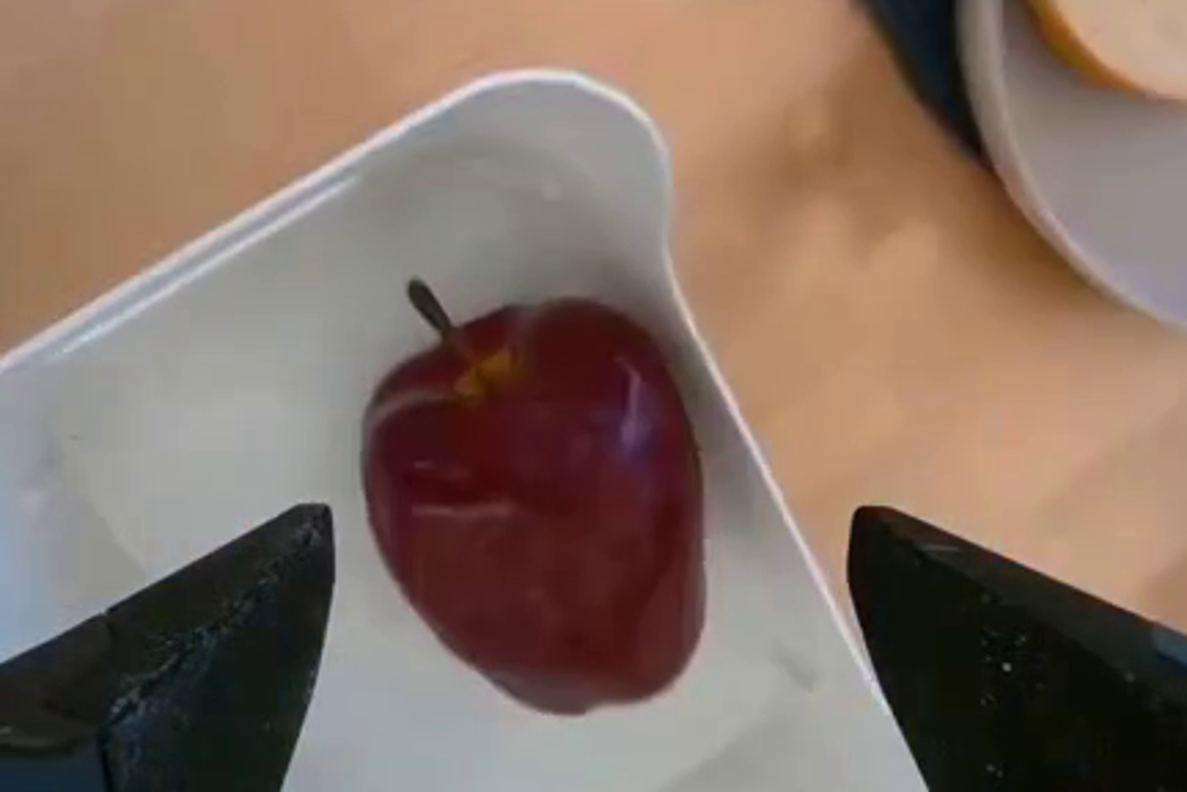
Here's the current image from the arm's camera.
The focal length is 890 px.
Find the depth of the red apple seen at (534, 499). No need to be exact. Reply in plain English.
In this image, the depth of the red apple seen at (534, 499) is roughly 0.15 m.
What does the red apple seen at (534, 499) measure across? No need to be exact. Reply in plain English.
The estimated width of the red apple seen at (534, 499) is 0.06 m.
